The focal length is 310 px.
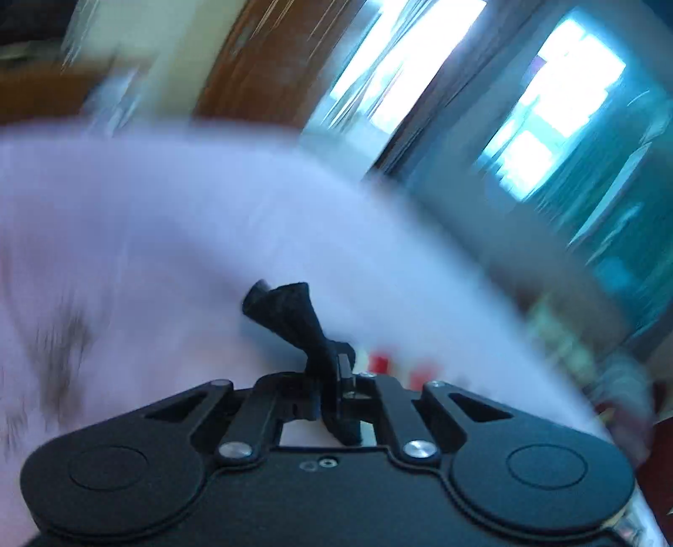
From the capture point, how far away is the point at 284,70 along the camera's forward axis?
1.529m

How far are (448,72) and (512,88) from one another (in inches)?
14.91

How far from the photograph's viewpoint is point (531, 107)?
1.295m

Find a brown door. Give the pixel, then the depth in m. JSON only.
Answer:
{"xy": [253, 59], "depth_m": 1.356}

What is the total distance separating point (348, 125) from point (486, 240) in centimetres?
210.8

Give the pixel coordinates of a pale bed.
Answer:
[168, 219]

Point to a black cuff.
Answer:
(290, 312)

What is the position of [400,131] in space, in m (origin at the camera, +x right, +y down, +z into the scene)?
(0.376, -0.840, 1.514)

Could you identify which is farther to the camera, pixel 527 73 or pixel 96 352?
pixel 527 73

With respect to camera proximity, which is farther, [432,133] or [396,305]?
[432,133]

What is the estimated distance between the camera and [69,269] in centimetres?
12.6

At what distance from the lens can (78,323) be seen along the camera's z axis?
11.3 cm

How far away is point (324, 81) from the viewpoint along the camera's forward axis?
5.897ft

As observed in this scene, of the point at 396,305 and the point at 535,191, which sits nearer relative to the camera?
the point at 396,305

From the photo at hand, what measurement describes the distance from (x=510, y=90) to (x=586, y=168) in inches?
24.35

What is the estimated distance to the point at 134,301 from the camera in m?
0.141

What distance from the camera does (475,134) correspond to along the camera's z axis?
140.3cm

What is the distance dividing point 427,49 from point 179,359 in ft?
11.524

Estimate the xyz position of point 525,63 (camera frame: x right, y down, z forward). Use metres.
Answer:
(1.037, -1.188, 1.092)

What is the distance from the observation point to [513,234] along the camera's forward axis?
1459 mm
